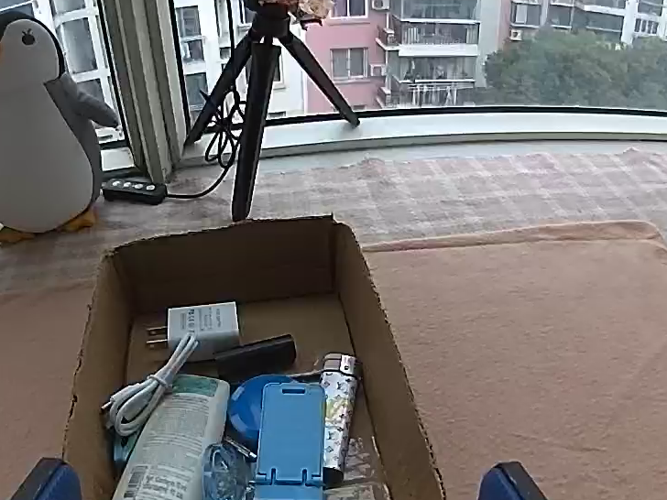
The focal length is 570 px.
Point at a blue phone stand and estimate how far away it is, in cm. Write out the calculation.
Position in the image: (289, 447)
Opposite edges: (257, 448), (323, 448)
Size in pixels = 323 - 257 = 66 px
Physical size ~ 3.9 cm
Distance = focal length * physical size / size in pixels = 570 * 3.9 / 66 = 33.7 cm
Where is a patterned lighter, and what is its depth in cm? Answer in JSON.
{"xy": [337, 406], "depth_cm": 35.4}
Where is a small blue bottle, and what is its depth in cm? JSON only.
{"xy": [225, 488], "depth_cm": 30.2}
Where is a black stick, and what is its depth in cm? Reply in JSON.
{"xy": [262, 355], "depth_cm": 38.5}
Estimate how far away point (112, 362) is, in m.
0.375
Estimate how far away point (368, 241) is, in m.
0.517
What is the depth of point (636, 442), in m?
0.329
